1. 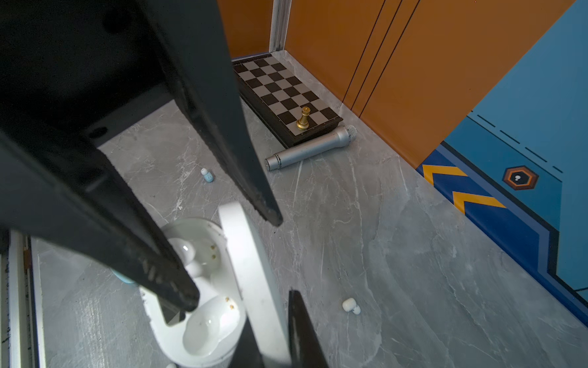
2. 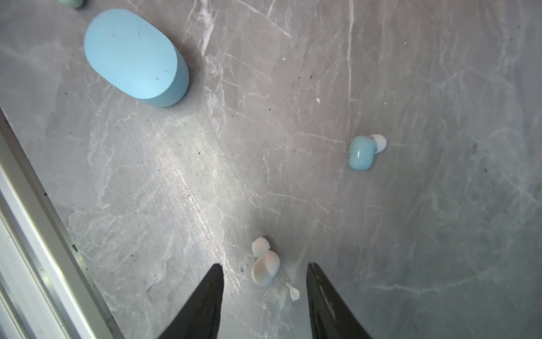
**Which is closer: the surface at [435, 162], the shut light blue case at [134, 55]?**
shut light blue case at [134, 55]

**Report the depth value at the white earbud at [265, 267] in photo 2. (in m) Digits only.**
0.126

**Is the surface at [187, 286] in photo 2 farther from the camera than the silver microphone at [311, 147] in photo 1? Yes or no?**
No.

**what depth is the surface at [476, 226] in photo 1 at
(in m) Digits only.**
0.503

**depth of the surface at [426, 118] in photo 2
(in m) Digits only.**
0.135

